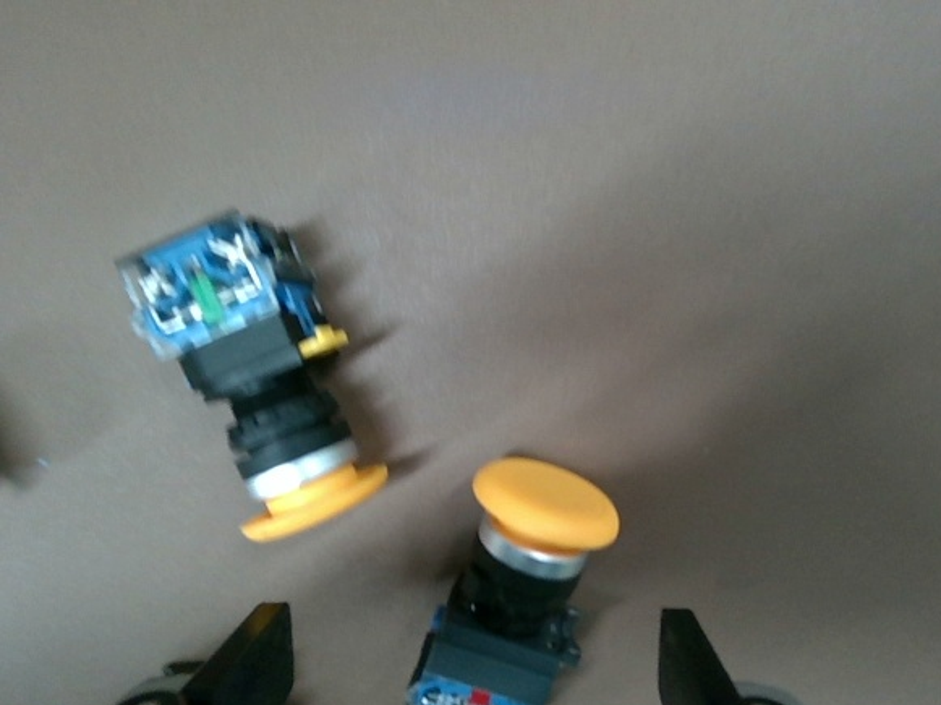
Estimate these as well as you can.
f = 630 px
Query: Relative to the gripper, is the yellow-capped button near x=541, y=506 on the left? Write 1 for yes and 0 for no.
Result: 0
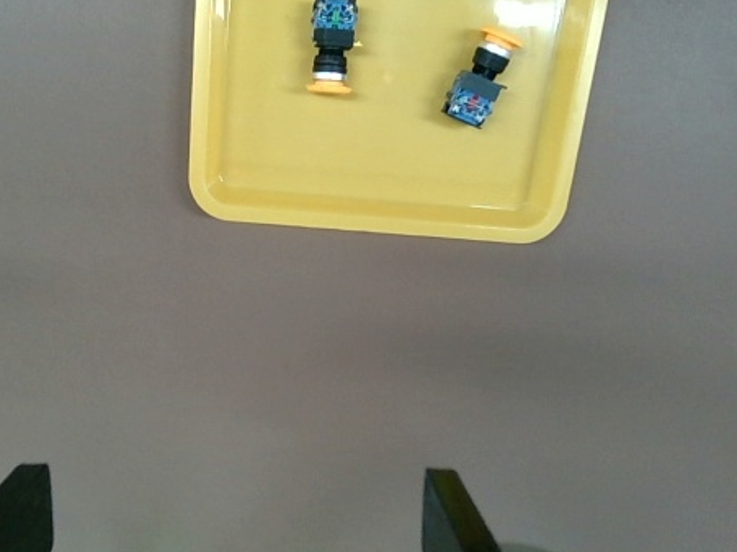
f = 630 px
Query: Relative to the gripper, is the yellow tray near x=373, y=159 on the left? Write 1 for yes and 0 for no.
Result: 0
